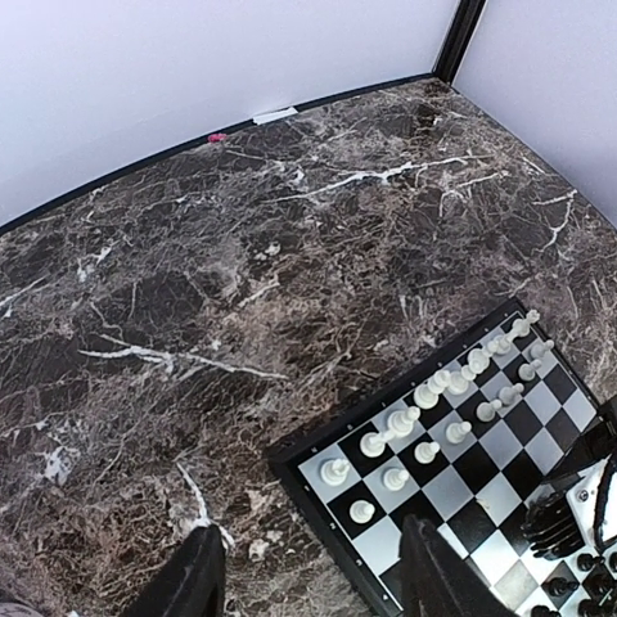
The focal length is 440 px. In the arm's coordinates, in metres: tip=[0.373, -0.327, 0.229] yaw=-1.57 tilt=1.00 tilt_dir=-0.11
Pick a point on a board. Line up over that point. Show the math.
Board: pixel (489, 481)
Spot straight below the gripper: (259, 555)
Offset right in the image ≈ 0.172 m
Offset up in the image ≈ 0.047 m
Image right, in the arm's axes = (cos(yaw), sin(yaw)) = (cos(-1.57), sin(-1.57)) = (0.001, -1.000)
Image up, in the arm's axes = (-sin(yaw), cos(yaw)) = (1.000, 0.001)
Move = offset right * image right + offset up * image up = 0.172 * (0.001, -1.000) + 0.047 * (1.000, 0.001) = (0.047, -0.172) m
Target = tip + move = (0.373, -0.327) + (0.047, -0.172) = (0.420, -0.499) m
Distance to move = sqrt(0.047^2 + (-0.172)^2) = 0.178 m
Lined up before the move (within 0.02 m)? 0.178 >= 0.02, so no
